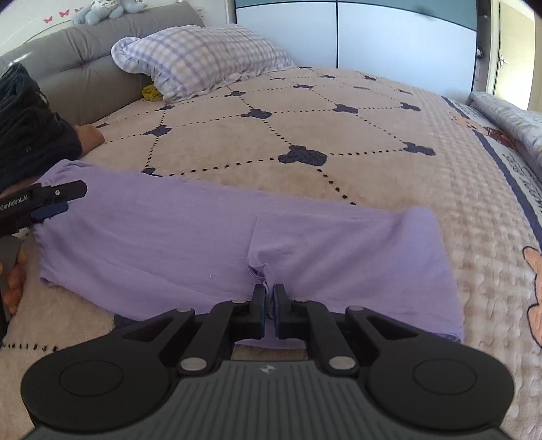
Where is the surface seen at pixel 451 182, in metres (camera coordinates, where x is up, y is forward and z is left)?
(0.063, 0.265, -0.242)

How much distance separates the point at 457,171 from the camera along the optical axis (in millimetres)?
287

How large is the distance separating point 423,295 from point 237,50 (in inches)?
37.74

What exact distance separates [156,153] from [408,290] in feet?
1.216

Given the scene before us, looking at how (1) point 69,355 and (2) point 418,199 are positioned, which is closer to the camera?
(1) point 69,355

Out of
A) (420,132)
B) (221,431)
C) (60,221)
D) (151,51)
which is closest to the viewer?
(221,431)

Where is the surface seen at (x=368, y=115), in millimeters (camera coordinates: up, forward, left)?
(246, 472, -217)

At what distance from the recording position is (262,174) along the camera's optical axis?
28.0 centimetres

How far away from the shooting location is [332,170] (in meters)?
0.285

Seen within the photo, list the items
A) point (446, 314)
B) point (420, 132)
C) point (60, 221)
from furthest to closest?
1. point (420, 132)
2. point (60, 221)
3. point (446, 314)

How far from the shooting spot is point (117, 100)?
2.201ft

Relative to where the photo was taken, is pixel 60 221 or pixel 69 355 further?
pixel 60 221

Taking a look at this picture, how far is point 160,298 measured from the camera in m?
0.152

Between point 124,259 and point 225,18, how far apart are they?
73.82 inches

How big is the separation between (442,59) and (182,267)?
1.637m

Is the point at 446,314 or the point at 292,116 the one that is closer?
the point at 446,314

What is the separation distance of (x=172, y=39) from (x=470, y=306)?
936 mm

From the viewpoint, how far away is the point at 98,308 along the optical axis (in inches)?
6.06

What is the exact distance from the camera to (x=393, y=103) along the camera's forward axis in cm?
56.2

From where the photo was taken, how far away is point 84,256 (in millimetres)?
185

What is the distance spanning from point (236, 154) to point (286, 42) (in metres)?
1.512

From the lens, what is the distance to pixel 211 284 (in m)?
0.156

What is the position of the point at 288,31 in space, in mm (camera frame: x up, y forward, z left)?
(1281, 1257, -136)
